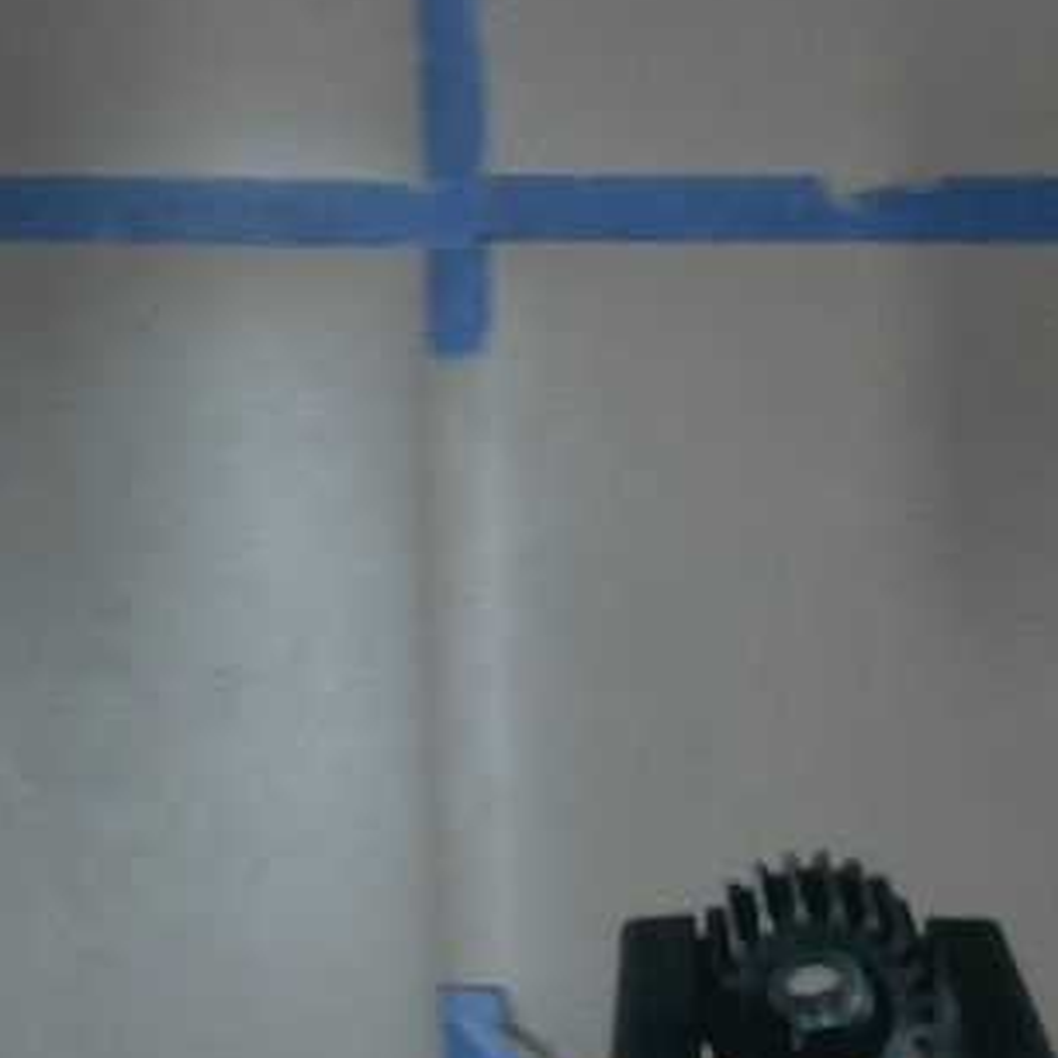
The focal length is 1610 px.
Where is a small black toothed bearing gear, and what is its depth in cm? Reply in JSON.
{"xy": [817, 962], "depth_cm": 14.1}
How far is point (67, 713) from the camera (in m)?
0.252
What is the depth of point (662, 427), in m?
0.244
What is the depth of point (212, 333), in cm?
24.2
